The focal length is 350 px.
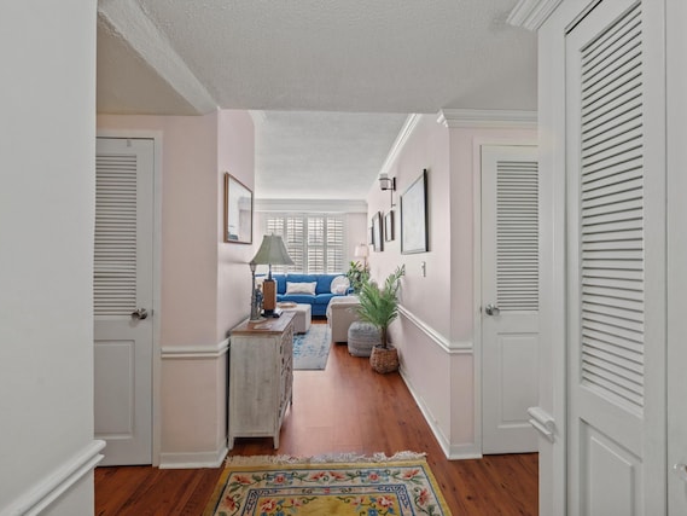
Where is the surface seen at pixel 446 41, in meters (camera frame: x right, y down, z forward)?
(0.45, -0.94, 1.52)

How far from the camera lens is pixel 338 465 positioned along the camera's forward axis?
7.22 ft

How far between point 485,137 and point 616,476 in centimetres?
200

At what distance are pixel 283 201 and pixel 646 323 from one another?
767 cm

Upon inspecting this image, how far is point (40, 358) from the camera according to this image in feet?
2.62

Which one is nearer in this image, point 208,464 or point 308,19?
point 308,19

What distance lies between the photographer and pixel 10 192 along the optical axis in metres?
0.72

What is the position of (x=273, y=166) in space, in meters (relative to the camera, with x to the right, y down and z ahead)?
(-0.98, -1.29, 4.94)

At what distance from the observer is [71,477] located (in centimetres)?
86

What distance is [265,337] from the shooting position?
96.8 inches

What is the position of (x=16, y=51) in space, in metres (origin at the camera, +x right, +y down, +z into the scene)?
(-0.68, -0.43, 0.73)

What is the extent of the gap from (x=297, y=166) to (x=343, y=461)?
3.77 m

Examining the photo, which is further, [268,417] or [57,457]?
[268,417]

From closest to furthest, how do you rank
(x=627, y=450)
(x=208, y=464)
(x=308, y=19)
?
(x=627, y=450) < (x=308, y=19) < (x=208, y=464)

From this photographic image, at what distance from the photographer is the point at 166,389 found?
2255 mm

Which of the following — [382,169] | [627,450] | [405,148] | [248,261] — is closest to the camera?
[627,450]

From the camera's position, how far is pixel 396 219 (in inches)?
164

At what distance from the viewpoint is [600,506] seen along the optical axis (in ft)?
3.25

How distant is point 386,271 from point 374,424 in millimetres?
2674

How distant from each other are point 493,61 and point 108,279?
2527 mm

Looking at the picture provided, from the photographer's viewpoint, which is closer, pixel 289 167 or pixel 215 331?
pixel 215 331

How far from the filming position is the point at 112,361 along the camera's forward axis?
87.5 inches

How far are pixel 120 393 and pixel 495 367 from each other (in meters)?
2.44
